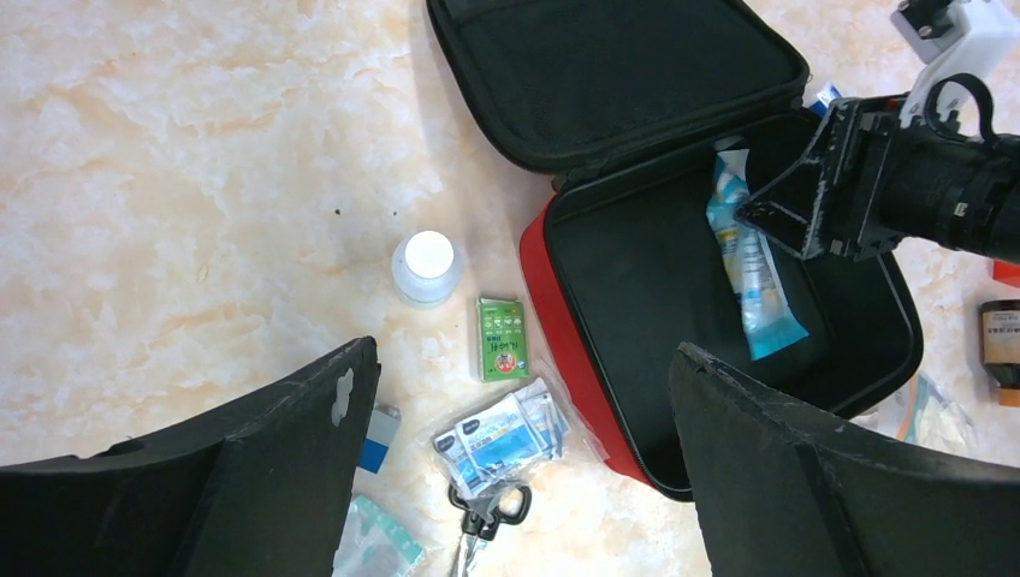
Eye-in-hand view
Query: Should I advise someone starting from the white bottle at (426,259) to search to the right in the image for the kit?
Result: yes
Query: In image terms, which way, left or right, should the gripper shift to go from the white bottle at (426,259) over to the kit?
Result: right
